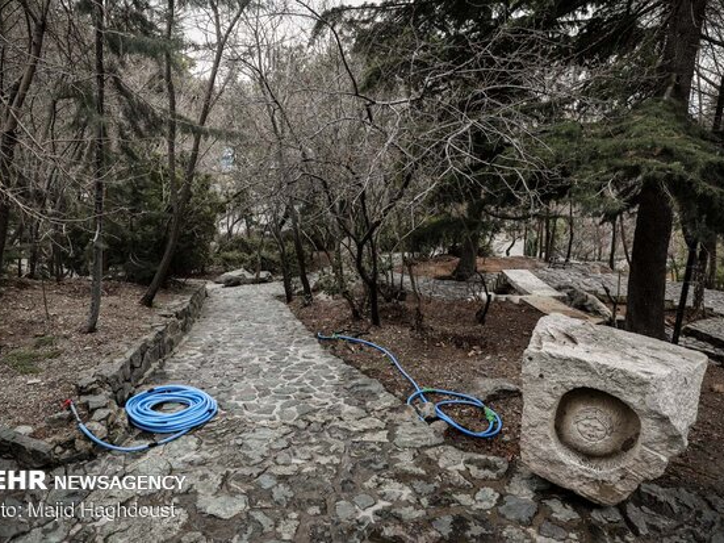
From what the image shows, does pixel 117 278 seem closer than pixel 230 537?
No

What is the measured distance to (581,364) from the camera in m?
2.65

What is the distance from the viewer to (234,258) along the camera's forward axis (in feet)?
52.3

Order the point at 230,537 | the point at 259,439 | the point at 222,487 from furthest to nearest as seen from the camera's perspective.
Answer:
the point at 259,439 → the point at 222,487 → the point at 230,537

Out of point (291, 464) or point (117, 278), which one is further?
point (117, 278)

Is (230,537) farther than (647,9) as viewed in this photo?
No

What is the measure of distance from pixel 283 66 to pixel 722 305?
11544 millimetres

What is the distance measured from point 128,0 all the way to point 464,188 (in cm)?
555

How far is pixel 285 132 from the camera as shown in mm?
8270

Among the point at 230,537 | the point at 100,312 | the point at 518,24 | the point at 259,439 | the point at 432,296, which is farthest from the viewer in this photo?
the point at 432,296

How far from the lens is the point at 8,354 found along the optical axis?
4.46 metres

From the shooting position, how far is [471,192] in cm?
563

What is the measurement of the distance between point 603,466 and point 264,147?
8430 millimetres

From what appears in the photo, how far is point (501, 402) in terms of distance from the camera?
4.17m

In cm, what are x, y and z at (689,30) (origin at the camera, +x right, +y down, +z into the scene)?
(361, -266, 454)

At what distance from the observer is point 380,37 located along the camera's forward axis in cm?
573

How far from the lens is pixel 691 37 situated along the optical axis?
4.56 meters

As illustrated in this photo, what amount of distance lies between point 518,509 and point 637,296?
3763 mm

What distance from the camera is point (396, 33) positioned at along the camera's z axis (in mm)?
5711

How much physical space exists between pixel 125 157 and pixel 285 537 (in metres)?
5.95

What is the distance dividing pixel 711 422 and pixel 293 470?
3960 millimetres

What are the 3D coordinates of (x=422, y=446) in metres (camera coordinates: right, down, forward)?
(0.53, 1.56, 3.56)

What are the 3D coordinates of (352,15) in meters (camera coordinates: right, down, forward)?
(-0.14, -3.51, 5.44)
